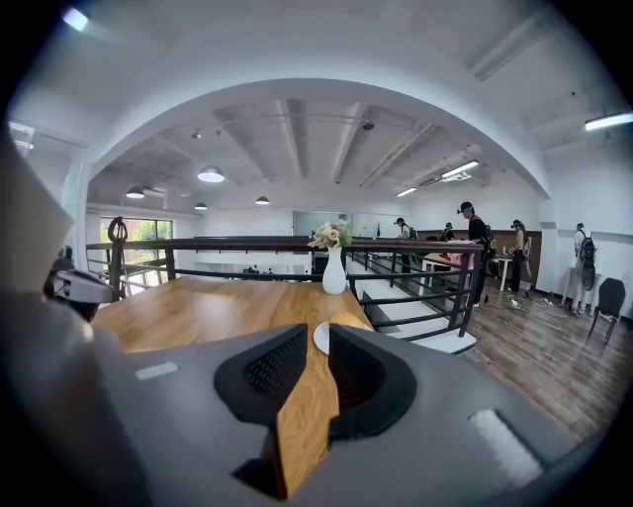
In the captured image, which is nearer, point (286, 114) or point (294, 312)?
point (294, 312)

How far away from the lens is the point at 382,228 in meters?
5.891

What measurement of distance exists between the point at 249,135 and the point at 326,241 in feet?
14.451

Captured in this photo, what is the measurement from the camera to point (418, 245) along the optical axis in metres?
0.905

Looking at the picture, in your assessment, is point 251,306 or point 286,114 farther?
point 286,114

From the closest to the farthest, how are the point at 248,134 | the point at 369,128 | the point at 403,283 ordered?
the point at 369,128, the point at 403,283, the point at 248,134

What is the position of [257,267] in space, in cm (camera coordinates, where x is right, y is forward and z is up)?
(-256.4, 606.2, -65.2)

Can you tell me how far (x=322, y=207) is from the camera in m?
5.961

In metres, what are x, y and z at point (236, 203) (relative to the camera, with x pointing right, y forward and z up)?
(-3.473, 5.769, 2.094)

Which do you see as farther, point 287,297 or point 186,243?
point 186,243

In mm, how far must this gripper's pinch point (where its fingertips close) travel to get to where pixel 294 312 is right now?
396

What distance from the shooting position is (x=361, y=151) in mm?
3867

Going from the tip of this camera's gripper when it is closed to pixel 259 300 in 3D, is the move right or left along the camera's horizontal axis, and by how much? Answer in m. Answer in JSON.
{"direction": "left", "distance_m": 0.219}

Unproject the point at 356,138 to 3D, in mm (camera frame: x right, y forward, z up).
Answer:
(1000, 3280, 2979)

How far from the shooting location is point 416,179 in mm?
4367

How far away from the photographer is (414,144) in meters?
2.768

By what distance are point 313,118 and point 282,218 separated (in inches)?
153.67

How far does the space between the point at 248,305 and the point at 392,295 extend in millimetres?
2488

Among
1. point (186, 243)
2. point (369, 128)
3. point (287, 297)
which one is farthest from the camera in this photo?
point (369, 128)

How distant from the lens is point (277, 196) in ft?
19.251

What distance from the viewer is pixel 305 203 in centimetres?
593.4

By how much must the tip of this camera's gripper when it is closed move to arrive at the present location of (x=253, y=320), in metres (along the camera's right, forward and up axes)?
(-0.186, 0.299, -0.150)

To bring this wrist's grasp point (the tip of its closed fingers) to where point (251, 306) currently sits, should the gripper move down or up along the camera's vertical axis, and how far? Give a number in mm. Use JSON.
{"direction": "down", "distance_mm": 138}

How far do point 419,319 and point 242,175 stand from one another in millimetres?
6883

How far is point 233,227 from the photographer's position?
5.877 m

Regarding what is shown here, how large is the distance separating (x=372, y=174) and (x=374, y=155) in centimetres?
109.2

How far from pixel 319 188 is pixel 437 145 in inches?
172.63
